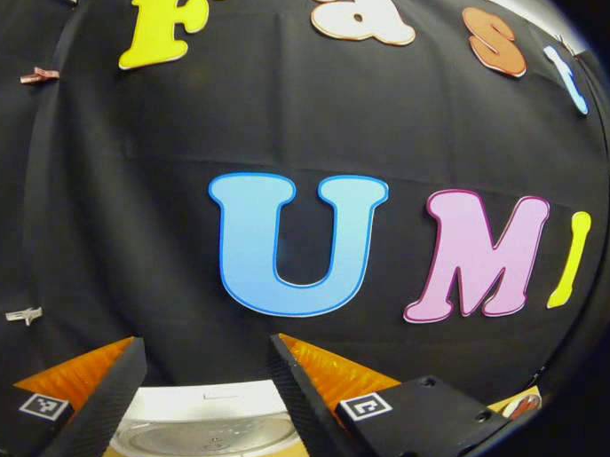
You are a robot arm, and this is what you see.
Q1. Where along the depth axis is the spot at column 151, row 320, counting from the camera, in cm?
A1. Approx. 51.8 centimeters.

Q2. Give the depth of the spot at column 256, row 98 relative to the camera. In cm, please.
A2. Approx. 48.9 centimeters.

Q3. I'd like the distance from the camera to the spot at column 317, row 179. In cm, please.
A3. Approx. 50.8 centimeters.

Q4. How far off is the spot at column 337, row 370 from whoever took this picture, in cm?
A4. Approx. 11.4 centimeters.

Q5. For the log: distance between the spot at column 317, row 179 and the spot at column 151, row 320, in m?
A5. Approx. 0.475 meters.

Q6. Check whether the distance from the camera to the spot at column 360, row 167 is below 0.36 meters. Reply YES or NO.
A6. NO.

